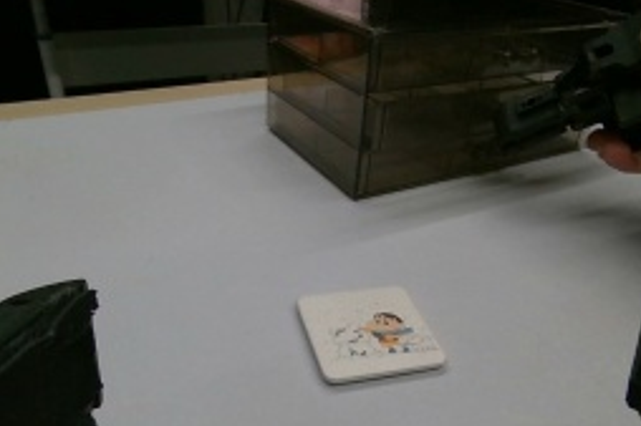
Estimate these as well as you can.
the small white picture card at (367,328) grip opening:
0.055 m
